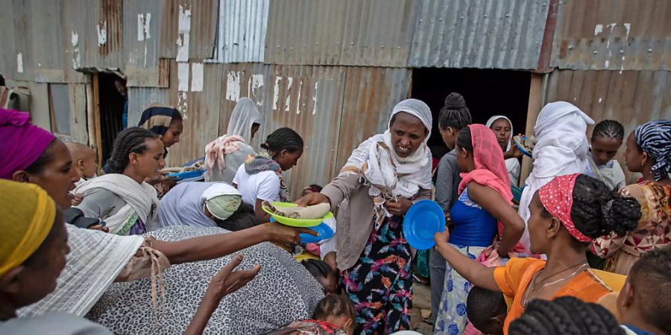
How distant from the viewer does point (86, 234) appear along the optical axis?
1.50 meters

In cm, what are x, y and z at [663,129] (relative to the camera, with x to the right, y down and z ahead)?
(176, -20, 223)

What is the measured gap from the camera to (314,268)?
11.4 ft

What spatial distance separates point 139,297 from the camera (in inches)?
67.9

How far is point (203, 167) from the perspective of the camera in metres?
4.71

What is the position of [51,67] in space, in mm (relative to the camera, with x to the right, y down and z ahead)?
(-6700, -2368, 9773)

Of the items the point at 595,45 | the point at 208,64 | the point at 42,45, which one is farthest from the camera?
the point at 42,45

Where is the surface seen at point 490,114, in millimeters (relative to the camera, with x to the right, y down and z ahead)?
(2874, -986, 7652)

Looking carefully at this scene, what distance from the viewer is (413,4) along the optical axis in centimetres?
459

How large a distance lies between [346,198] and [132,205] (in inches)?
52.3

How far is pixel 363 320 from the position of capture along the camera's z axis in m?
2.94

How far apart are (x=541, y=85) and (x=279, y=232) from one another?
126 inches

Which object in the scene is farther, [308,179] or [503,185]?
[308,179]

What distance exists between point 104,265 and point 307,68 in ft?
14.4

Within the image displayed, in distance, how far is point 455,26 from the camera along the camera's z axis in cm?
436

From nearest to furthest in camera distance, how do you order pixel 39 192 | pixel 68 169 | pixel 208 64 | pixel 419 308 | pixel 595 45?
1. pixel 39 192
2. pixel 68 169
3. pixel 595 45
4. pixel 419 308
5. pixel 208 64

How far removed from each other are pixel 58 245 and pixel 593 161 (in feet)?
12.5

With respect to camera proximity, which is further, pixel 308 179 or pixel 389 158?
pixel 308 179

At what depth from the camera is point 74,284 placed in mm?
1438

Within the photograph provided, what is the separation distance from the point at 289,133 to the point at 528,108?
7.80 ft

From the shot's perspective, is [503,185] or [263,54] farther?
[263,54]

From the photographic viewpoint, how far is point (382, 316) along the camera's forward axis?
296 centimetres

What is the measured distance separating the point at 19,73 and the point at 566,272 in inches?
521
